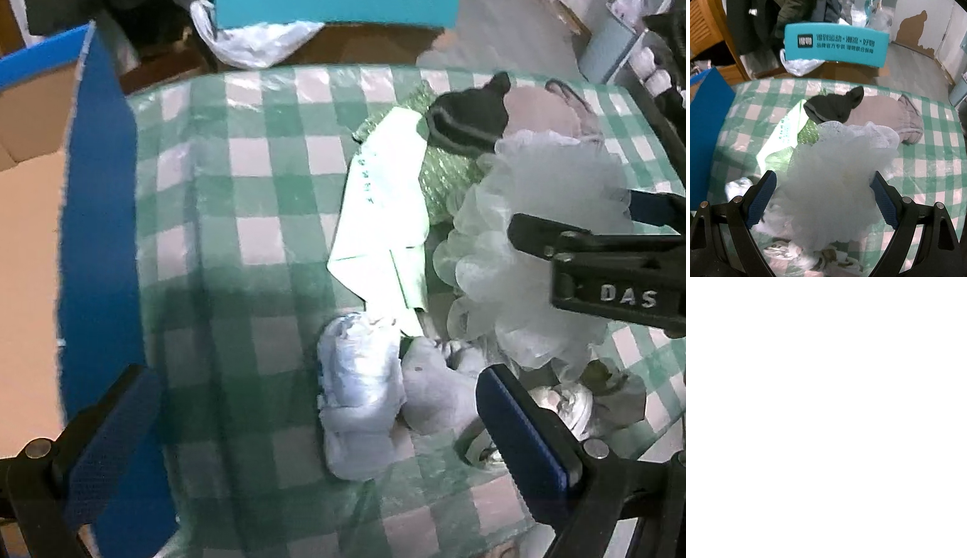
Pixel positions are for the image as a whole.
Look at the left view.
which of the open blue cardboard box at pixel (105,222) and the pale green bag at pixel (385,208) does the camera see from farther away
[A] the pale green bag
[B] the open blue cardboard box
A

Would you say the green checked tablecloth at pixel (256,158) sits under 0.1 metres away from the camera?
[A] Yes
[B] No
B

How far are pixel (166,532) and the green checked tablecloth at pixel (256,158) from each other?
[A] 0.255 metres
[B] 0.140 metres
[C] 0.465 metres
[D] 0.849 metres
A

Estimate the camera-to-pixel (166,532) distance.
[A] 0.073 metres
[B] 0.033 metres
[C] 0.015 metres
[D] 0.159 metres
D

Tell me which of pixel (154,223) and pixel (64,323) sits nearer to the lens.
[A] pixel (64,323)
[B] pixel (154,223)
A

